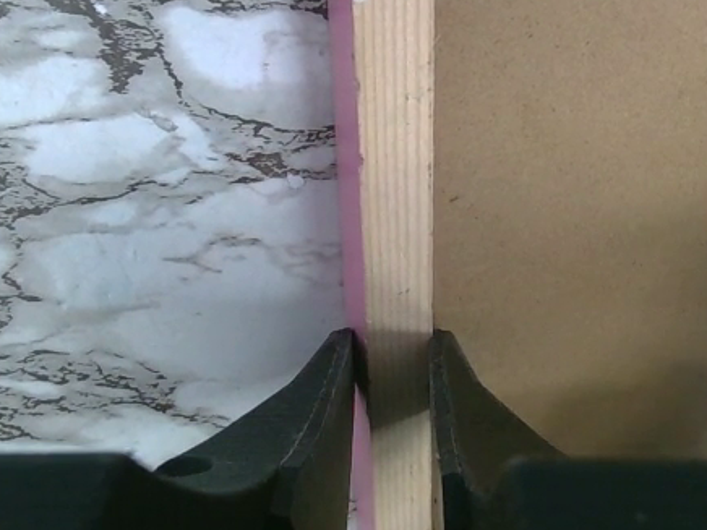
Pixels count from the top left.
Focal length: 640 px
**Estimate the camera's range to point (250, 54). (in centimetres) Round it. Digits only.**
13

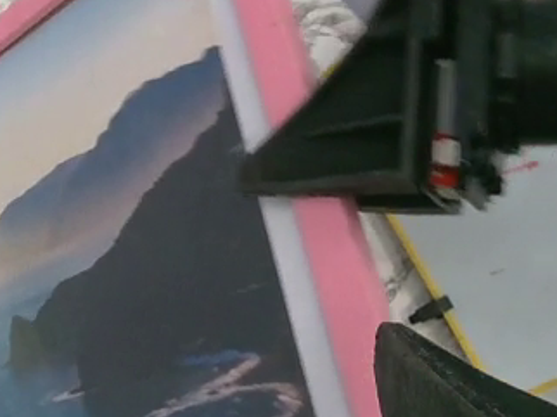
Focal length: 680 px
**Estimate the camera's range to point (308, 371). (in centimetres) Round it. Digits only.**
28

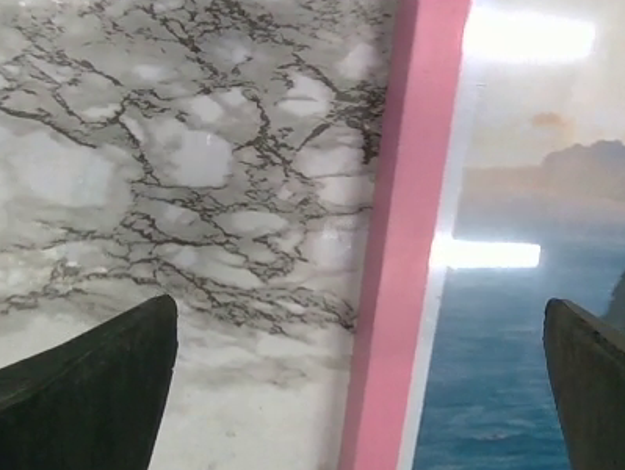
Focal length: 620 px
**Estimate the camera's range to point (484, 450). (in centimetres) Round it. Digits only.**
29

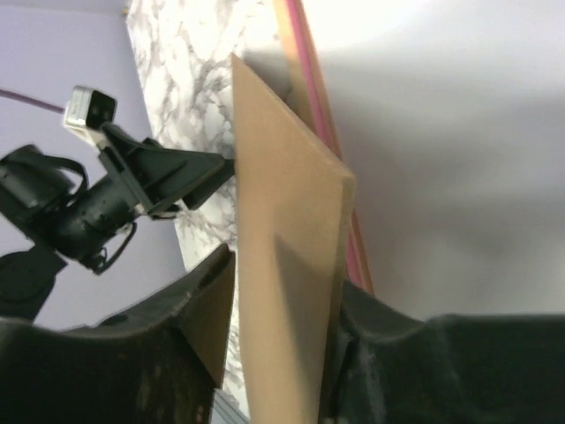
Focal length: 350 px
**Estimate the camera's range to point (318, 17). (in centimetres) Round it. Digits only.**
24

